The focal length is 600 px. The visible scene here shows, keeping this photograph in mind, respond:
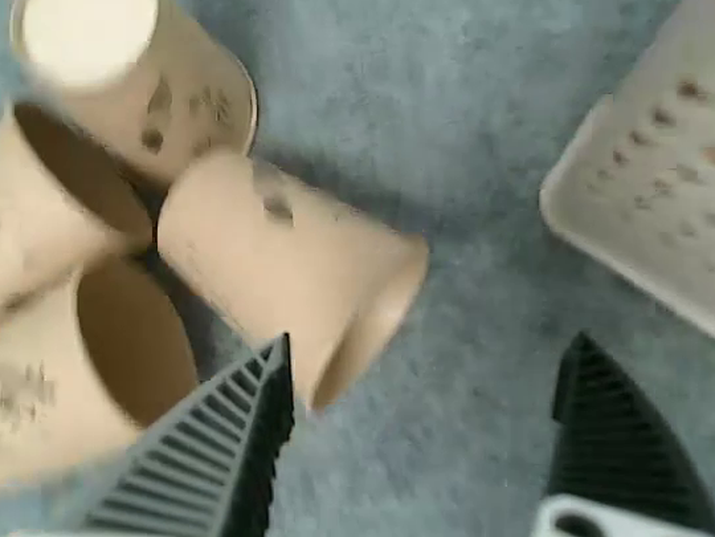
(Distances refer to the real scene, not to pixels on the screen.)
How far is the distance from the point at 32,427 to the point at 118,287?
0.06m

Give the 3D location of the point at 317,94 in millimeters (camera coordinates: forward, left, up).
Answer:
(278, 19, 81)

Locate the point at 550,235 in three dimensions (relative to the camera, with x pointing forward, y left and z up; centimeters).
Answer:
(23.7, -7.5, 1.3)

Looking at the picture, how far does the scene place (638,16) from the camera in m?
0.23

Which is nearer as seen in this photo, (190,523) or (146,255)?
(190,523)

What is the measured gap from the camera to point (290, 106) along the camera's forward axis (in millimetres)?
282

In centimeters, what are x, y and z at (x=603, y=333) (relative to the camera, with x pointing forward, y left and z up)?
(22.8, -9.1, -2.4)

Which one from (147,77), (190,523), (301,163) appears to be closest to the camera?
(190,523)

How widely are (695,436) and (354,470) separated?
0.423 feet

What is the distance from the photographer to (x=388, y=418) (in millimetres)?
252

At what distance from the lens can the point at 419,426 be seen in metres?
0.25

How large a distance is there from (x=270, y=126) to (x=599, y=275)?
0.16m

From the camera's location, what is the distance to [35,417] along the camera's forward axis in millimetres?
210

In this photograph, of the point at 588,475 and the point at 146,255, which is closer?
the point at 588,475

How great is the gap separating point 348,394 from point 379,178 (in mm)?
94

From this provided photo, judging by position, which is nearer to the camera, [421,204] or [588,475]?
[588,475]

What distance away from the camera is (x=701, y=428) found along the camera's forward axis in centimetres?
21.8

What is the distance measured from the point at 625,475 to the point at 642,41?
0.20 meters

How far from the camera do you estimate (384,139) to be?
10.44 inches

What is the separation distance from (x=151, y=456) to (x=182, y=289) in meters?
0.21

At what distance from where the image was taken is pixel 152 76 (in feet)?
0.69

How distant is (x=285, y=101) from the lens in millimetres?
283

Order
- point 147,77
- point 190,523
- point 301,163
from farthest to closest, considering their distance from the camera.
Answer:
point 301,163
point 147,77
point 190,523
